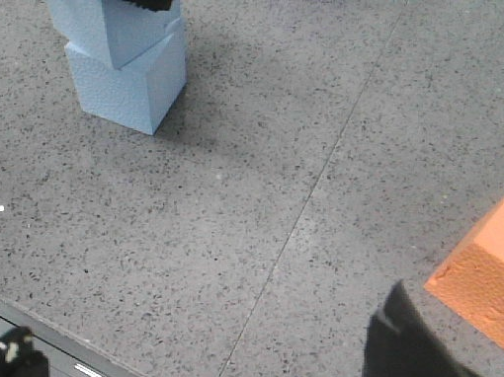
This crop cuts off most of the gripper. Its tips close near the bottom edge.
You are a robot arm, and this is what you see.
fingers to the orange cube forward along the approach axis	14.0 cm
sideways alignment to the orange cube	14.6 cm to the right
